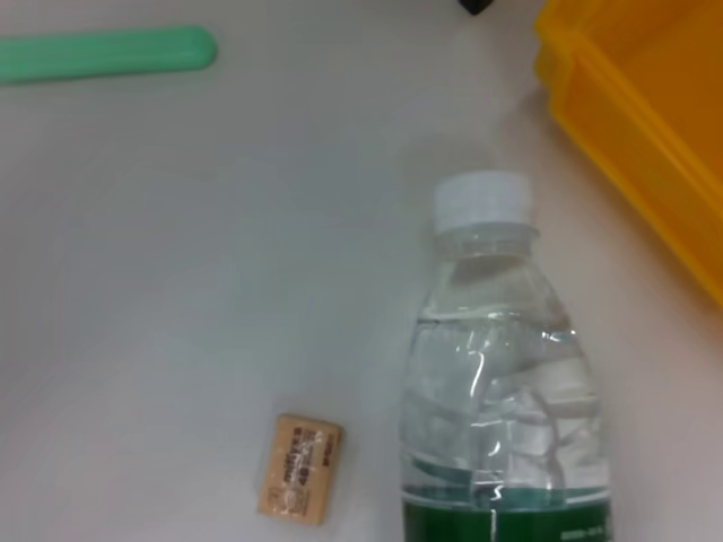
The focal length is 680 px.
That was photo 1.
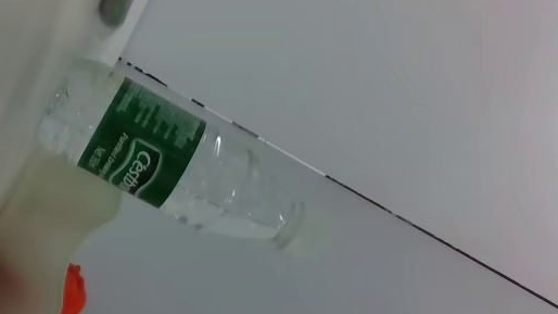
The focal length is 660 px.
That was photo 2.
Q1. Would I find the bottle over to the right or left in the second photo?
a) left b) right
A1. a) left

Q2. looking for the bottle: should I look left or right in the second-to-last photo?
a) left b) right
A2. b) right

